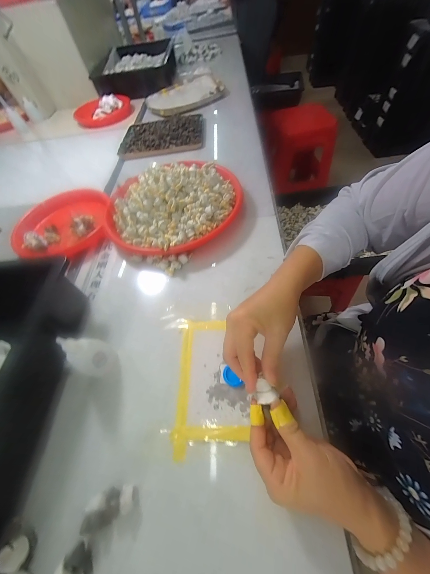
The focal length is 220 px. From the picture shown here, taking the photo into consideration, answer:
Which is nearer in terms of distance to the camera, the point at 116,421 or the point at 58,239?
the point at 116,421

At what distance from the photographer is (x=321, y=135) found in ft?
3.92

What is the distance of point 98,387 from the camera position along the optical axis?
1.017ft

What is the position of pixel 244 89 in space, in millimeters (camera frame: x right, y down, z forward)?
(125, -845, 937)

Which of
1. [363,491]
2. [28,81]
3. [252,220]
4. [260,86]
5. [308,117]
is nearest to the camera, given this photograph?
[363,491]

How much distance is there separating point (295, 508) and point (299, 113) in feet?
5.30

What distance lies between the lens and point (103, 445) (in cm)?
26.3

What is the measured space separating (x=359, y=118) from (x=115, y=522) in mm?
2945

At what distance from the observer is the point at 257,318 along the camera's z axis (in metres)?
0.22

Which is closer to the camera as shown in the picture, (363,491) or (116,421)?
(363,491)

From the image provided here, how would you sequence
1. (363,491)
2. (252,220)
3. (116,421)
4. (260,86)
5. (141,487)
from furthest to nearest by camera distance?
(260,86) → (252,220) → (116,421) → (141,487) → (363,491)

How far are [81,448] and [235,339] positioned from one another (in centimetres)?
23.8

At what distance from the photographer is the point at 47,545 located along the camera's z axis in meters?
0.22

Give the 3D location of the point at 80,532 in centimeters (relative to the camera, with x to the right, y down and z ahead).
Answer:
(-13.2, 24.1, 21.4)

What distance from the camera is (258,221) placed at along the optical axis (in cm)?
45.1

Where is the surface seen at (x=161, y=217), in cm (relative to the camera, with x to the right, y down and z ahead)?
(-10.6, -13.8, 43.7)

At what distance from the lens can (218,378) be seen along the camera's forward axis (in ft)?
0.95

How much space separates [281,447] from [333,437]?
0.467ft

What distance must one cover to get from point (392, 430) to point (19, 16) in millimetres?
1374

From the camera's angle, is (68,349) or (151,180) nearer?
(68,349)

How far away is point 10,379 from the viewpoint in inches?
12.17

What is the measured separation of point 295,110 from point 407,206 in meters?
1.40

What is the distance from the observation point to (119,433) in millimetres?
270
